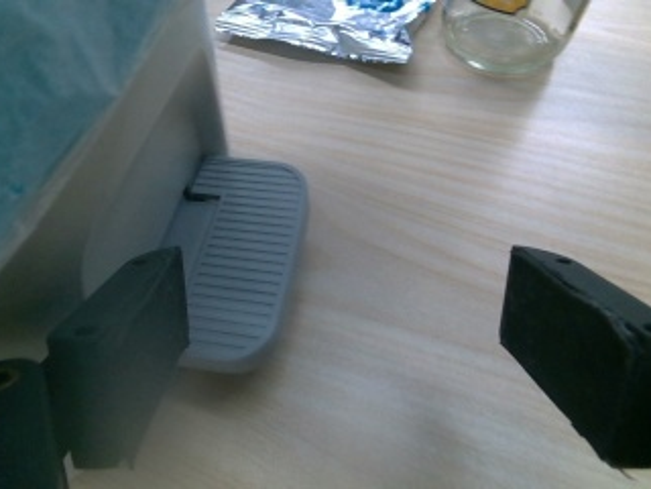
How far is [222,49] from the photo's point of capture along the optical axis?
231mm

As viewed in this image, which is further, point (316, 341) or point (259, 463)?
point (316, 341)

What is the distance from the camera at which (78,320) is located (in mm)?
67

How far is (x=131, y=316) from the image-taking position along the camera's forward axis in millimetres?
69

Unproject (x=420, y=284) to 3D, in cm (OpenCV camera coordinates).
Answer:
(3.3, 1.4, 15.7)

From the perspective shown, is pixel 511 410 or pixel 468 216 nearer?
pixel 511 410

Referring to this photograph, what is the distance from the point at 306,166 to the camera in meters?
0.19

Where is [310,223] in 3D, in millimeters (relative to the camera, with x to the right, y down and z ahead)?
(-6, -8, 171)

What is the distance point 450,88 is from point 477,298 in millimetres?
112

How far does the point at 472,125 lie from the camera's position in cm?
20.1

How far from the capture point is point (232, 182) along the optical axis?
0.540 ft

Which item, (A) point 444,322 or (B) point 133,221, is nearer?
(B) point 133,221

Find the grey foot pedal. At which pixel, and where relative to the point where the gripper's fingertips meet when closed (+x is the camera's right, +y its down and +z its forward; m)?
[243, 253], offset (-0.032, -0.005, 0.035)

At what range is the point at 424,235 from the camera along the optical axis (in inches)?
6.64

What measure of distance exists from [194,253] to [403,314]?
73 mm

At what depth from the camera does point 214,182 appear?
0.17m

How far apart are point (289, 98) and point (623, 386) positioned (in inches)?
7.03

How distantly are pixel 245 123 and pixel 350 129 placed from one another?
0.05m
